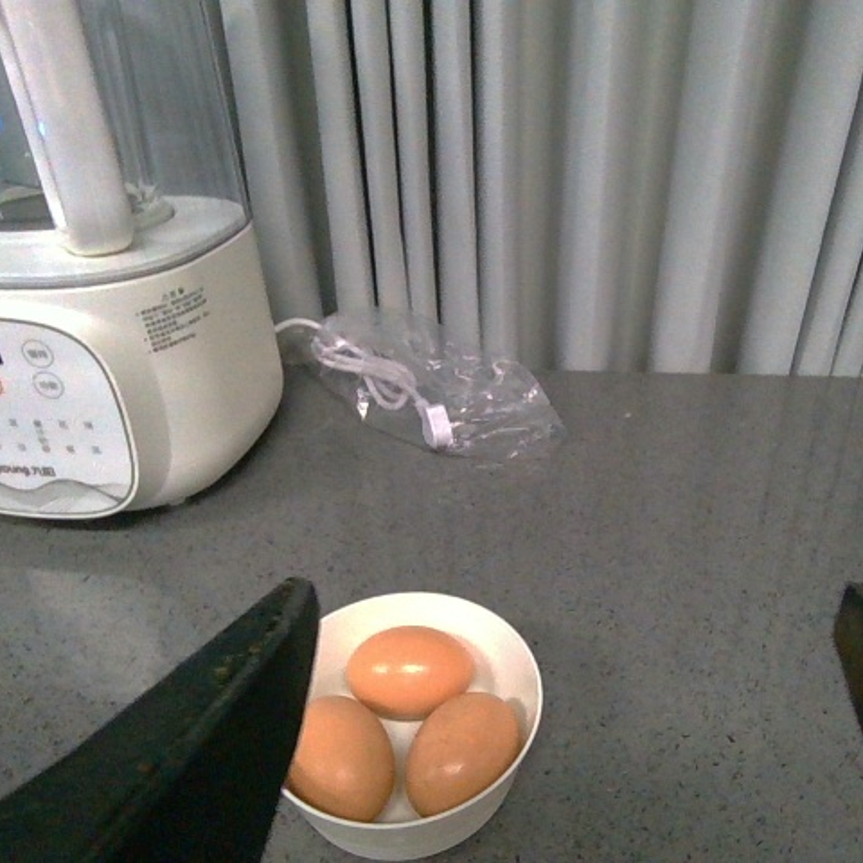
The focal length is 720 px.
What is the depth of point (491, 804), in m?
0.276
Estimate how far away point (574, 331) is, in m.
0.687
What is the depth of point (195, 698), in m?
0.074
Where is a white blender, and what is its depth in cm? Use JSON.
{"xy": [106, 367], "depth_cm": 39.0}
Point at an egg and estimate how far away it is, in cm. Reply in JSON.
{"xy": [344, 756], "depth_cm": 27.8}
